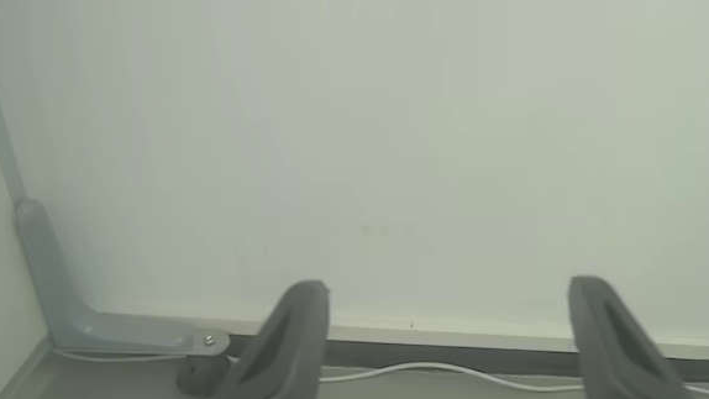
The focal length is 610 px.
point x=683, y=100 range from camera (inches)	23.4
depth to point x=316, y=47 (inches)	24.7
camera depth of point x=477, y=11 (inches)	23.2
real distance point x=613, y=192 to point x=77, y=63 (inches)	22.9
